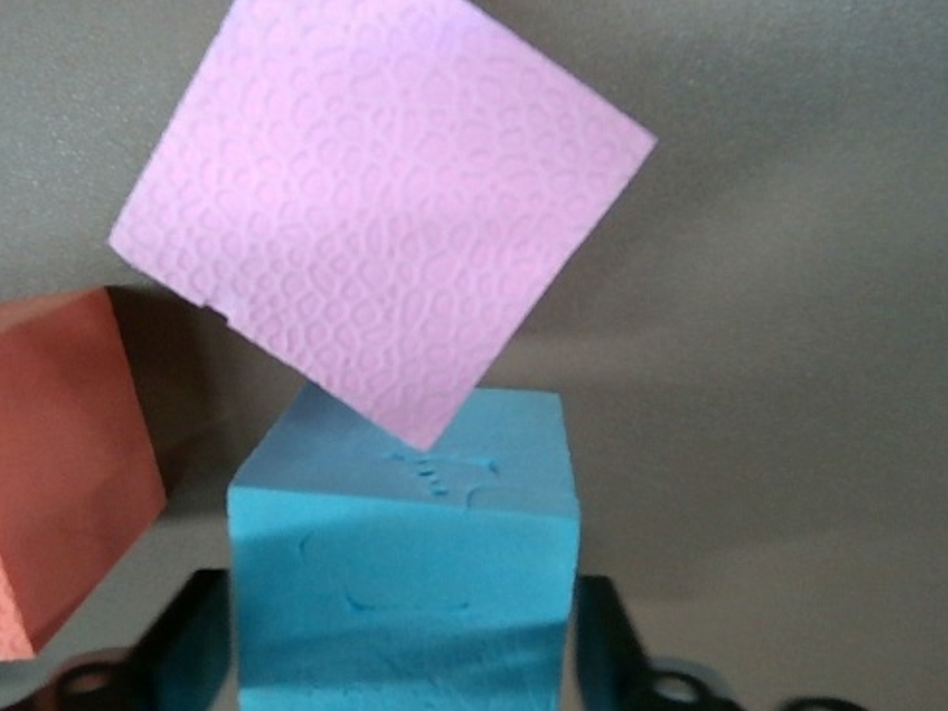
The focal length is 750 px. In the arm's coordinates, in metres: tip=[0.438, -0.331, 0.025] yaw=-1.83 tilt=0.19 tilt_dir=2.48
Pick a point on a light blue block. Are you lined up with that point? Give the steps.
Light blue block: pixel (401, 596)
Where the gripper would land: (402, 626)
Offset right in the picture ≈ 0.005 m
Offset up in the picture ≈ 0.025 m
Picture right, in the arm's axes = (cos(yaw), sin(yaw)) = (cos(-1.83), sin(-1.83)) = (-0.256, -0.967)
Picture up, in the arm's axes = (-sin(yaw), cos(yaw)) = (0.967, -0.256)
Move = offset right × picture right + offset up × picture up = 0.005 × (-0.256, -0.967) + 0.025 × (0.967, -0.256) = (0.023, -0.011) m
Target = tip + move = (0.438, -0.331) + (0.023, -0.011) = (0.461, -0.342) m
Length of the move = √(0.023² + (-0.011)²) = 0.025 m
Lined up (within 0.02 m)? 0.025 ≥ 0.02, so no
